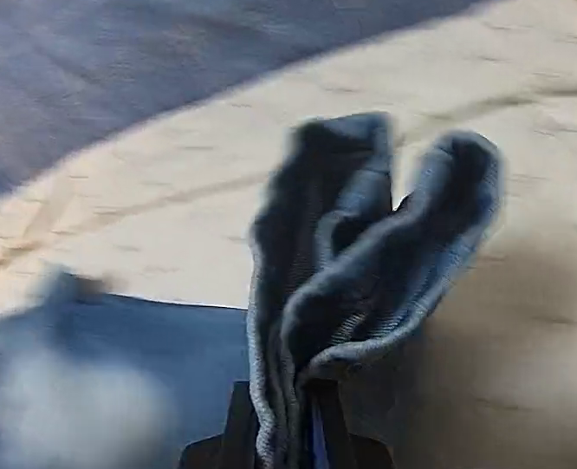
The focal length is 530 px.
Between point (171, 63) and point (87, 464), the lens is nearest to point (87, 464).
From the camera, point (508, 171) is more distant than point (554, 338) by 63 millimeters.
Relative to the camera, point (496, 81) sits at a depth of 315 millimeters.
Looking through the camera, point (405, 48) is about 395 millimeters away.
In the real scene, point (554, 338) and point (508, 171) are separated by 102 millimeters, point to point.
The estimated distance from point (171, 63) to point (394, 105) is 242 millimeters.
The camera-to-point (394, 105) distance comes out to 358 millimeters.
